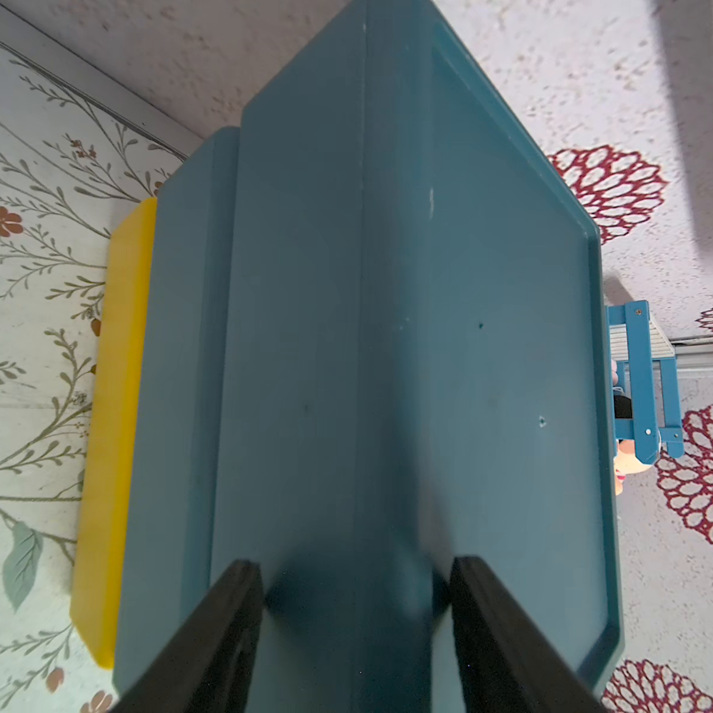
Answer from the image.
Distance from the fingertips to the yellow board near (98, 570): 15 cm.
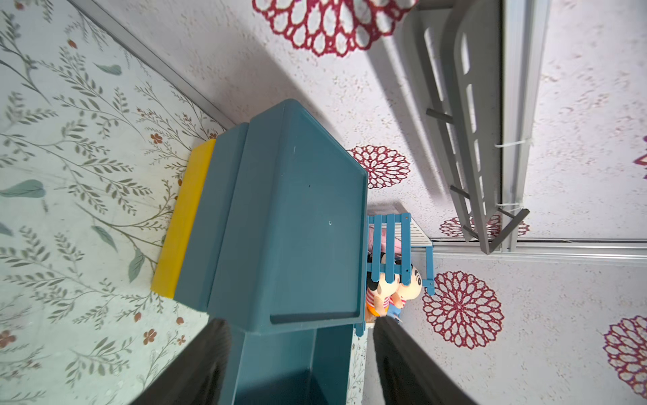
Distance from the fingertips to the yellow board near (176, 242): 25 cm.
